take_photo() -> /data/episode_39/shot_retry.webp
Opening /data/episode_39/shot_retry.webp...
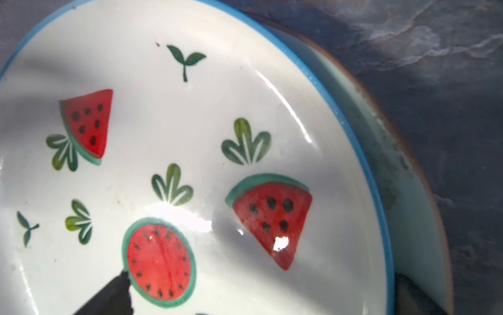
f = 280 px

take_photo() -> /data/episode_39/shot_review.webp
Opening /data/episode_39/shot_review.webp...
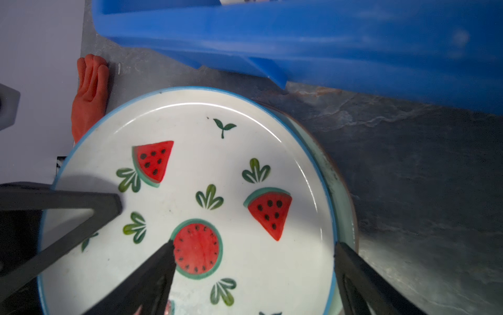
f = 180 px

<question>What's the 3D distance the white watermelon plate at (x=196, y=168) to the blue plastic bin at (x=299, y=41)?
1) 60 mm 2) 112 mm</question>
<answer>2)</answer>
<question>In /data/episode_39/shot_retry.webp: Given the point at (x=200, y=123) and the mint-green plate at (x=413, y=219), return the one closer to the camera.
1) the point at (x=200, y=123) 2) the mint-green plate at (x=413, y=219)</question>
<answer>2)</answer>
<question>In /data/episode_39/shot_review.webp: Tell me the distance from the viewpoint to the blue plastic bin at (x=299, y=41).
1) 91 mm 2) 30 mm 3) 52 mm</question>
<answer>3)</answer>
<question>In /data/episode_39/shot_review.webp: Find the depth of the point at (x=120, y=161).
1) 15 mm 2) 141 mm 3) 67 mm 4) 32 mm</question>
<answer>2)</answer>
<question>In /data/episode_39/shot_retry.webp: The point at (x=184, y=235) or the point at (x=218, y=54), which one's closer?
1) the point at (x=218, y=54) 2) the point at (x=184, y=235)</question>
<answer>1)</answer>
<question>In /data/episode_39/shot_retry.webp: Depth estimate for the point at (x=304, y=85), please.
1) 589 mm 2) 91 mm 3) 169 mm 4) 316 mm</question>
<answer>2)</answer>
